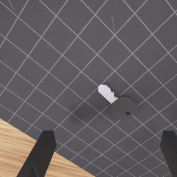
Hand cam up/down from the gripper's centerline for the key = Up.
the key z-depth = 12 cm.
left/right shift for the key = 1 cm right.
